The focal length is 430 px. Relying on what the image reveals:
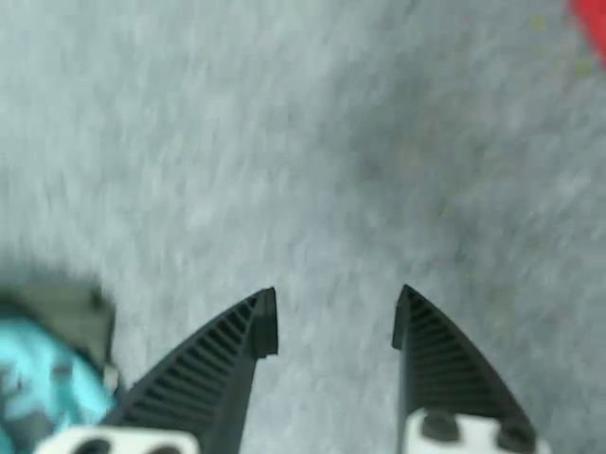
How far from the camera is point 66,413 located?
0.721 feet

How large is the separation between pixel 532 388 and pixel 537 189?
9.8 centimetres

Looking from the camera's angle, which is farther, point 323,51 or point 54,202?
point 54,202

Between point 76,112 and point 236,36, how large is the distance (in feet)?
0.340

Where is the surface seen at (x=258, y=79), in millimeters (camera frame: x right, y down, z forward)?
(-24, -81, 235)

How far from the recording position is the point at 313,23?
0.230 m

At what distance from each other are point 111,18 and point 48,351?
0.616 feet

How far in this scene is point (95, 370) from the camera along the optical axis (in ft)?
0.768

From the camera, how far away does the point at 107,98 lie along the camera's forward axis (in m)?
0.248

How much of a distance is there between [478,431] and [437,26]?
0.678 ft

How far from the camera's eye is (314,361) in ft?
0.750

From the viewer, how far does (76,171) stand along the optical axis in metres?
0.250

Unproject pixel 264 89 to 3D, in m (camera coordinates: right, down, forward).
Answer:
(-0.020, -0.076, 0.235)

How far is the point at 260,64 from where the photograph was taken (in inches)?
9.24

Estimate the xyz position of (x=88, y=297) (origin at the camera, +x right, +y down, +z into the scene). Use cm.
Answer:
(-11.8, 3.9, 23.9)

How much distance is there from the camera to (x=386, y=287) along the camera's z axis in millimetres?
224

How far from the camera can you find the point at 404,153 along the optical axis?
8.78 inches

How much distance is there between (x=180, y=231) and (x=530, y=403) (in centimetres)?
20.3

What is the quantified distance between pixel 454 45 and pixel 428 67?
0.055 ft

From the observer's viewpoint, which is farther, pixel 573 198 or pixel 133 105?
pixel 133 105
